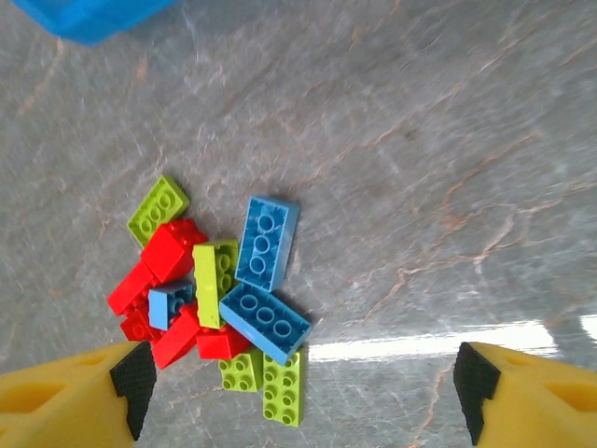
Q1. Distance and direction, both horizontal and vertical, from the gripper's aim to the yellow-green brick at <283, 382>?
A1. In the plane normal to the approach direction, the tool must move to align with the yellow-green brick at <283, 382> by 15 mm left and 161 mm down.

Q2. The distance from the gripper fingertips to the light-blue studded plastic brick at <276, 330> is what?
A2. The Euclidean distance from the gripper fingertips to the light-blue studded plastic brick at <276, 330> is 183 mm.

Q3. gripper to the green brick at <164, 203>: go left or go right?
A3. With the gripper as reference, the green brick at <164, 203> sits to the left.

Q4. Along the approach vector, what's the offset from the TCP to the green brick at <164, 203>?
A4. The gripper's remaining advance to be level with the green brick at <164, 203> is 219 mm.

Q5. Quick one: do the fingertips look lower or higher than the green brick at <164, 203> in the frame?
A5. The fingertips are lower in the frame.

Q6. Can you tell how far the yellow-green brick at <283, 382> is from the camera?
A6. Seen from the camera, the yellow-green brick at <283, 382> lies at a depth of 279 mm.

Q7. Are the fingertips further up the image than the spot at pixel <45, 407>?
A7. Yes.

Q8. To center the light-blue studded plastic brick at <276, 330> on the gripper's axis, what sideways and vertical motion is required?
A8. In the tool frame, pointing the fingers straight at the light-blue studded plastic brick at <276, 330> calls for a shift of 19 mm left and 118 mm down.

